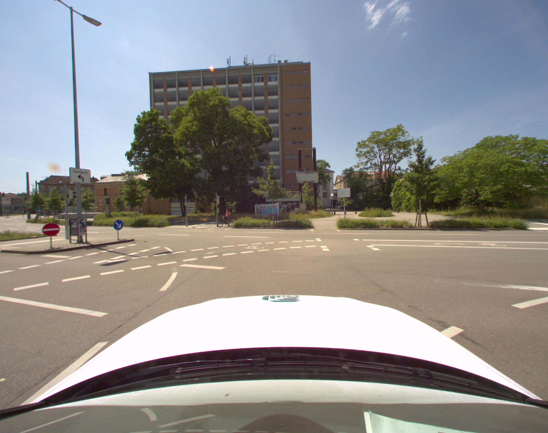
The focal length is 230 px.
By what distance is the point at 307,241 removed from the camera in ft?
38.8

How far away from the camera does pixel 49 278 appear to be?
5.76 m

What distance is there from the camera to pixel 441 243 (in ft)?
33.3

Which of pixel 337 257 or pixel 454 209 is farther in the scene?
pixel 454 209

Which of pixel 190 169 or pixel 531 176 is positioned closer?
pixel 531 176

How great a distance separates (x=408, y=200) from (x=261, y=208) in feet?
76.7

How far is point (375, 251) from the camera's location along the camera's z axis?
843 cm

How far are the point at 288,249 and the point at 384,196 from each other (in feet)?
145

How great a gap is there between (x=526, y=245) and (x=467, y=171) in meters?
16.5

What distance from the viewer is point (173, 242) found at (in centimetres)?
1214

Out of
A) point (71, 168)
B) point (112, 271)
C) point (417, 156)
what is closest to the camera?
point (112, 271)

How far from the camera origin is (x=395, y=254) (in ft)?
25.2

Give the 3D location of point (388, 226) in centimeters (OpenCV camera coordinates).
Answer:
(921, 75, 1821)

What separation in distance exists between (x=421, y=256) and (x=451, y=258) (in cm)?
76

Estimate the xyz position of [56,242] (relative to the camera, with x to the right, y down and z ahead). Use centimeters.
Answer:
(-1269, 147, 1351)

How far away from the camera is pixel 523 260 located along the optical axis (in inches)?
256

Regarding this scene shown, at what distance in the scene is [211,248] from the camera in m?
9.97

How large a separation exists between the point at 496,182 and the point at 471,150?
5.62m

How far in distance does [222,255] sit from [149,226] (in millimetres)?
21845

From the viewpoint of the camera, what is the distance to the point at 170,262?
731 cm

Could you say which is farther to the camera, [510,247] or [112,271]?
[510,247]

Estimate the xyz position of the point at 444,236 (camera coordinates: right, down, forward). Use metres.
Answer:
(9.54, 1.09, 12.57)

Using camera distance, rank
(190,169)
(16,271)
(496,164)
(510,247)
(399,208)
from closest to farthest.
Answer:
1. (16,271)
2. (510,247)
3. (496,164)
4. (190,169)
5. (399,208)
